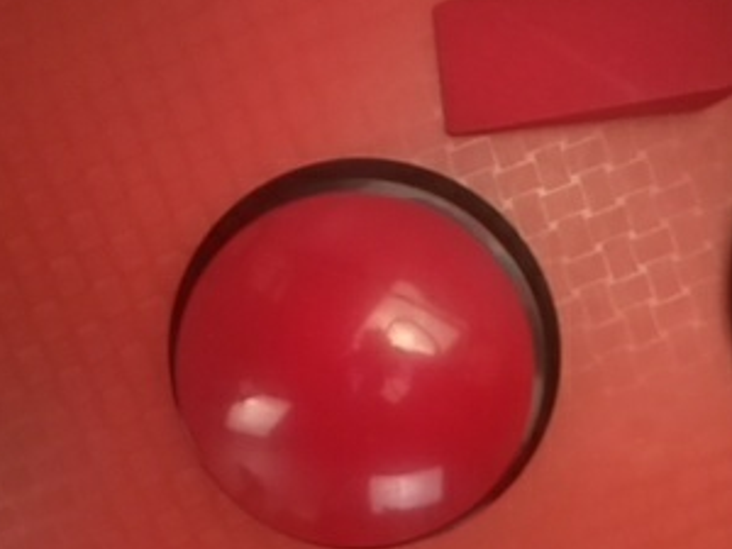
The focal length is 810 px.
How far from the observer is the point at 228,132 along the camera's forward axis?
19.0 centimetres

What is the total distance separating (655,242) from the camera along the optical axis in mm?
182

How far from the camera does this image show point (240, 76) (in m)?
0.19

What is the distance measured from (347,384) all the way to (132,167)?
0.08 metres

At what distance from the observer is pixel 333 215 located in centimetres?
15.3

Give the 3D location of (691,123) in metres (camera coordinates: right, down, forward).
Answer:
(0.074, -0.035, 0.181)

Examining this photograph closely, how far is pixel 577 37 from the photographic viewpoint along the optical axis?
170 millimetres

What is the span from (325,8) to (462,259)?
0.232ft

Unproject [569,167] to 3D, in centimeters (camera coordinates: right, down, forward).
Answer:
(4.6, -2.5, 18.4)

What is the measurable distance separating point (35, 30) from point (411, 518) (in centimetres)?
13.7

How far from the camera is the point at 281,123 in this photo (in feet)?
0.62

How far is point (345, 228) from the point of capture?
0.497 ft

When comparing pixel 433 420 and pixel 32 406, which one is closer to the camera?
pixel 433 420

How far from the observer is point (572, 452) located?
0.18 meters

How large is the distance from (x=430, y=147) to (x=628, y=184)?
46mm

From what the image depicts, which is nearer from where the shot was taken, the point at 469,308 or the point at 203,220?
the point at 469,308

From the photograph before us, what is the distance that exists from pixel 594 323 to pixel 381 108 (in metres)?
0.07

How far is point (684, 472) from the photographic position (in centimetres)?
18.3

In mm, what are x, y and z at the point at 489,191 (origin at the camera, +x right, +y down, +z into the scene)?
(28, -19, 185)

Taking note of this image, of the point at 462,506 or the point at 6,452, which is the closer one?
the point at 462,506

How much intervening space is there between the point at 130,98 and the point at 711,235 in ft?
0.45
